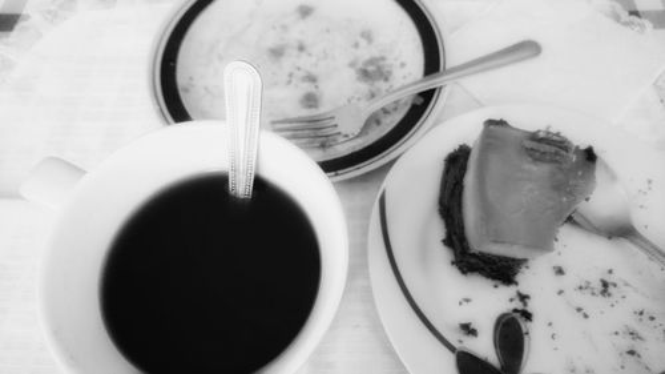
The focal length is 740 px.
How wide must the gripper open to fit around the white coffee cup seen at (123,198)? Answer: 3.9 inches.
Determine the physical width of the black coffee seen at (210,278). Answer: 2.7 inches.
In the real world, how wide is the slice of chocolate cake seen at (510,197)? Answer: 2.1 inches.
